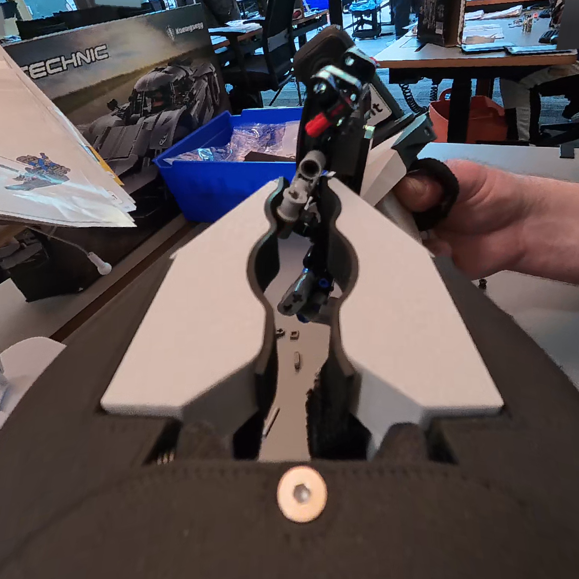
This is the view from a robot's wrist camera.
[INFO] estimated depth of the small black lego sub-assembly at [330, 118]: 117 millimetres
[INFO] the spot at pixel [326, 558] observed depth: 50 millimetres
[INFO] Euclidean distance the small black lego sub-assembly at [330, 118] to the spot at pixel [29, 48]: 427 millimetres
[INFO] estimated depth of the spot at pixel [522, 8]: 1980 millimetres
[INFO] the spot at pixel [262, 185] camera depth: 475 millimetres
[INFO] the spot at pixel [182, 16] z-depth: 526 millimetres
